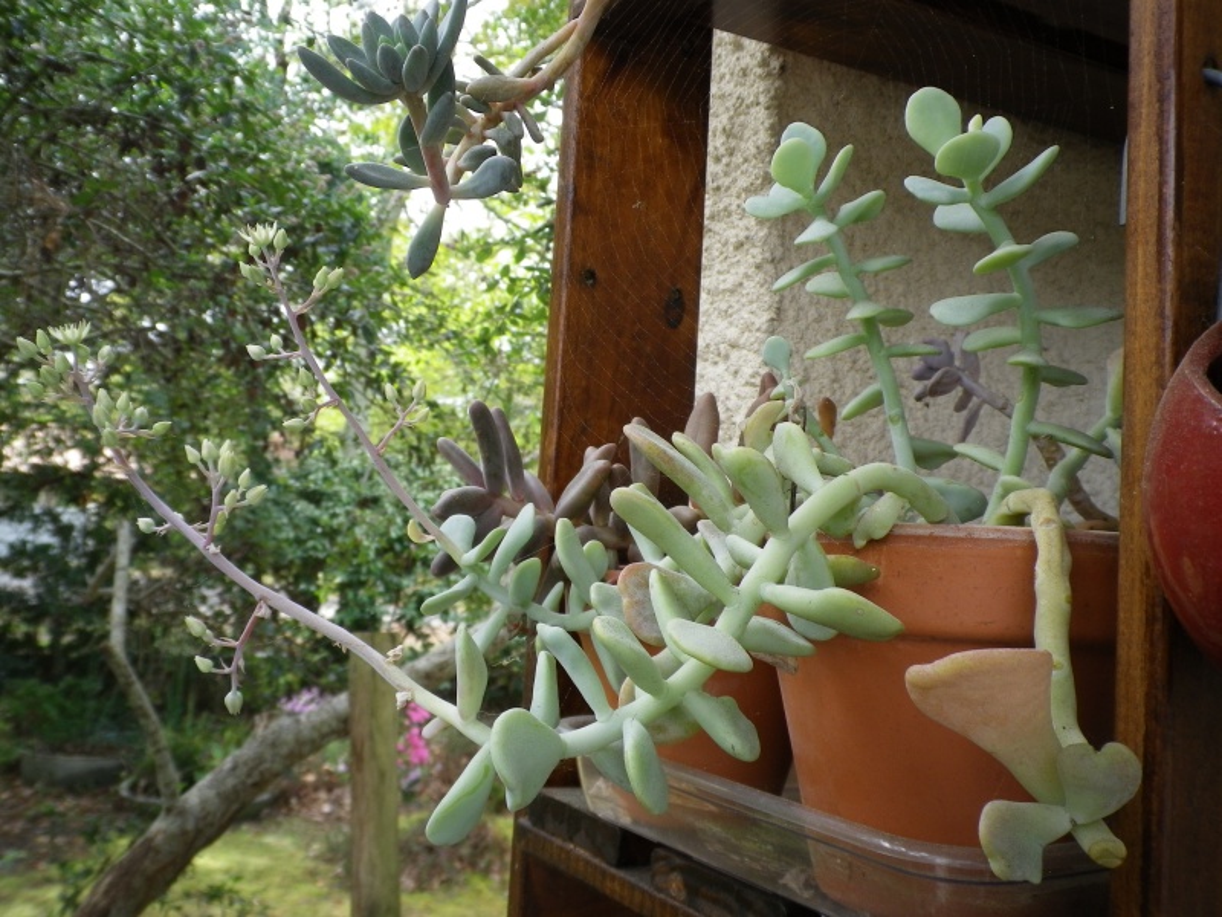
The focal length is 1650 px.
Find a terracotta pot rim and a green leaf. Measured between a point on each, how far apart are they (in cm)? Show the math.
Terracotta pot rim: at (990, 532), depth ≈ 66.9 cm
Green leaf: at (834, 610), depth ≈ 63.5 cm
Gap across the image ≈ 7.4 cm
Depth gap = 66.9 − 63.5 = 3.4 cm
Straight-line distance = √(gap across the image² + depth gap²) = √(7.4² + 3.4²) = 8.1 cm
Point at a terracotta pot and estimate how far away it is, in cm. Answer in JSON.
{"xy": [940, 621], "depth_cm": 66.6}
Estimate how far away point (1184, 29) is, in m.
0.619
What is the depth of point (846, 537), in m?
0.705
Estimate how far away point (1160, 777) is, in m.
0.599
